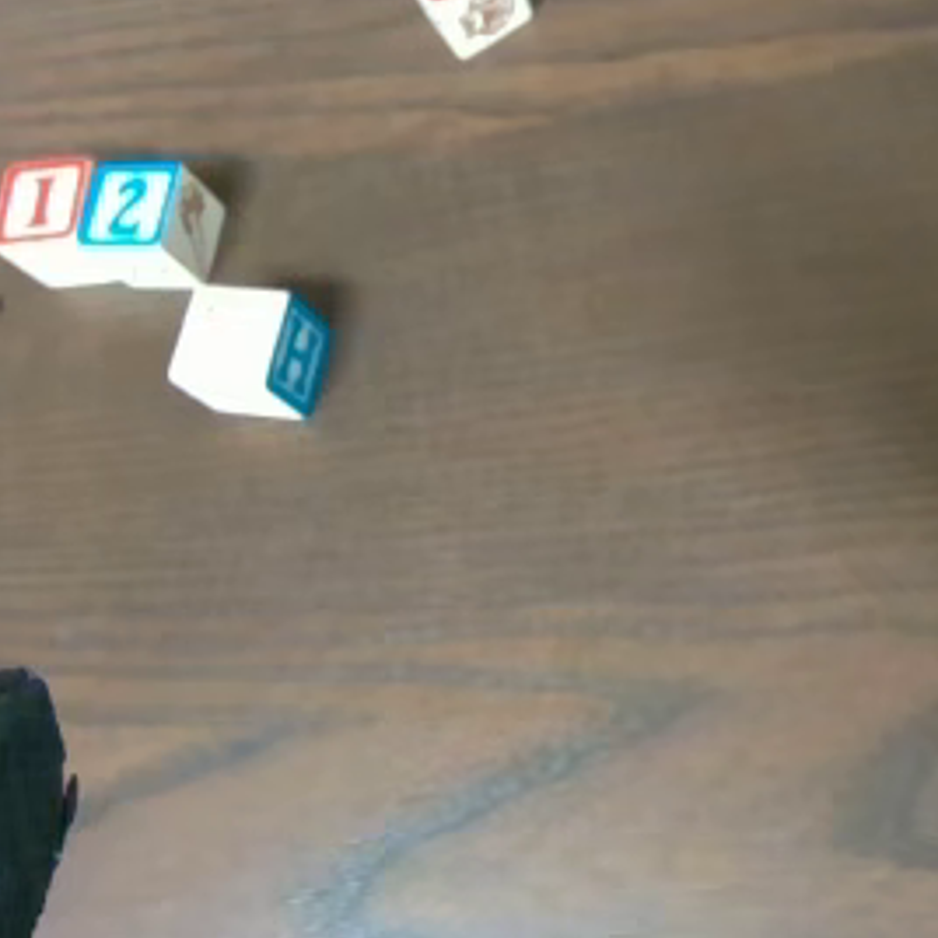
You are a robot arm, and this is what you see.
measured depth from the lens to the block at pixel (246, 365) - 317 millimetres.
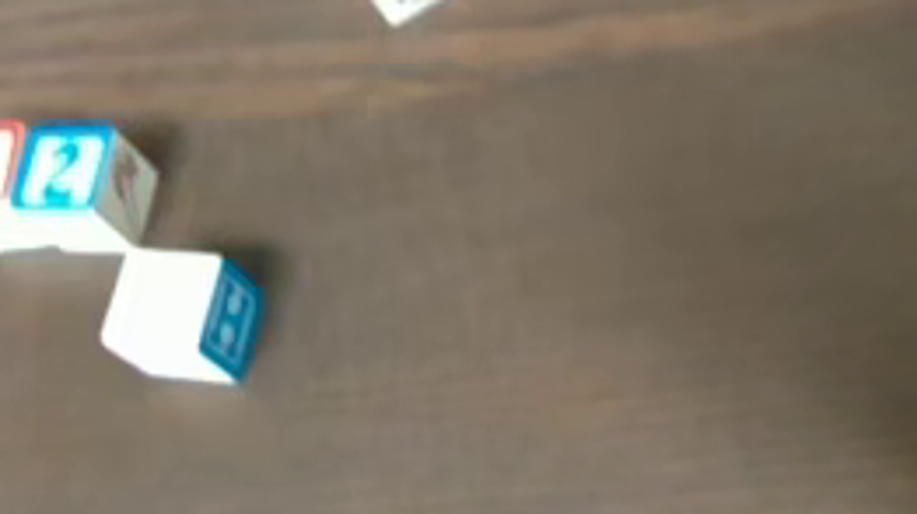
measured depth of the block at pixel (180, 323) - 319 millimetres.
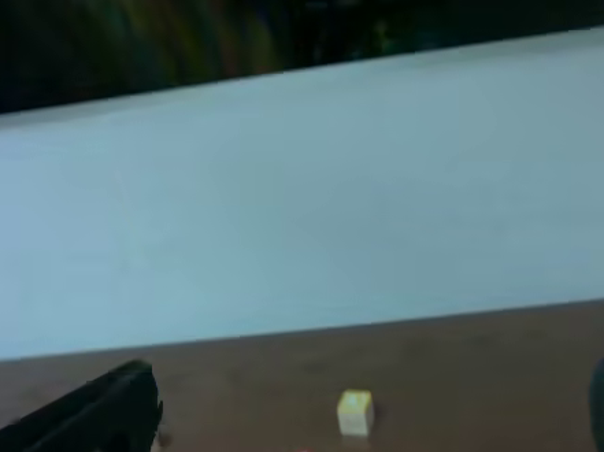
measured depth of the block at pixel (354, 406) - 451 millimetres.
